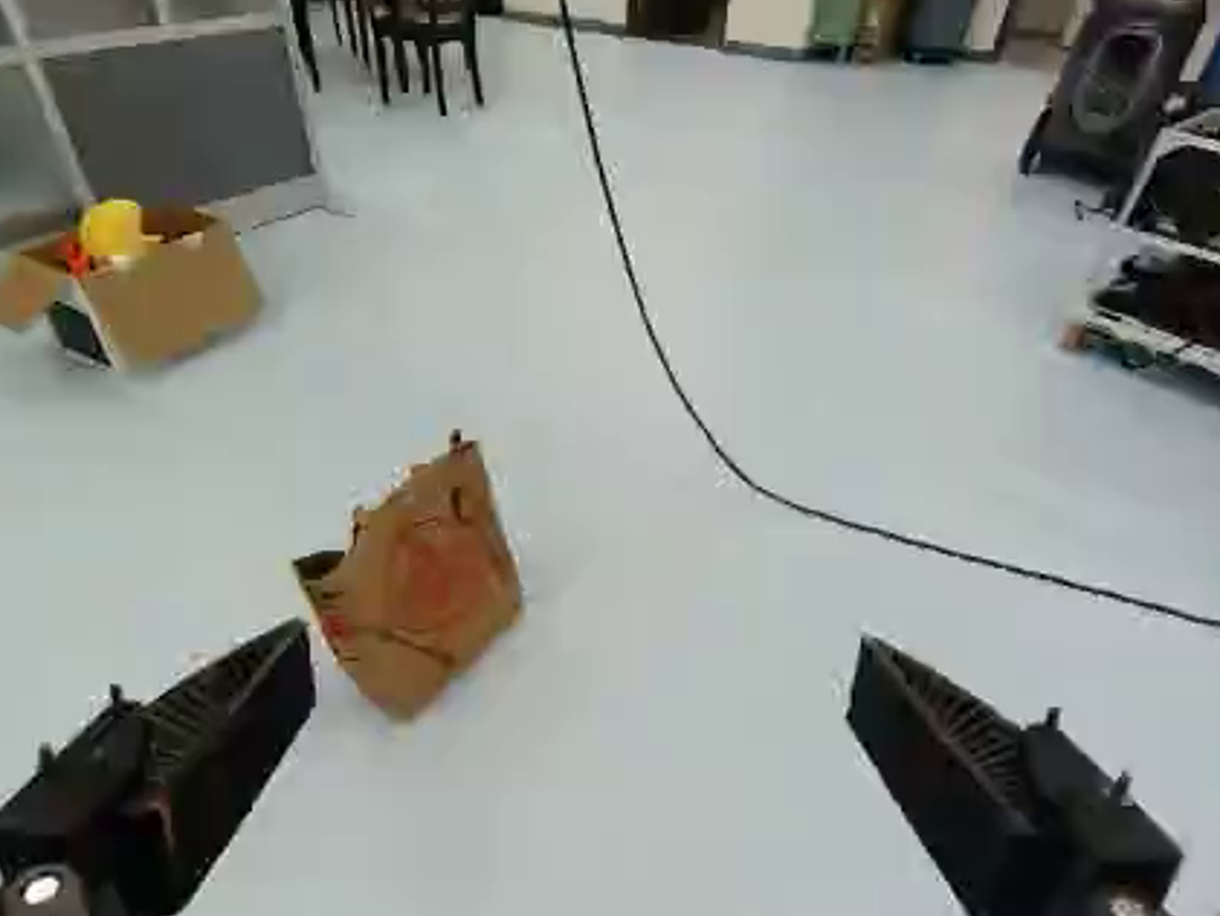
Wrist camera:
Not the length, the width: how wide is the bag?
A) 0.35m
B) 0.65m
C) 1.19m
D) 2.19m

A

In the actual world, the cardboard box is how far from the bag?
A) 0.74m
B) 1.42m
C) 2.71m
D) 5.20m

B

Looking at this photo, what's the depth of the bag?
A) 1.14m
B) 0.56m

A

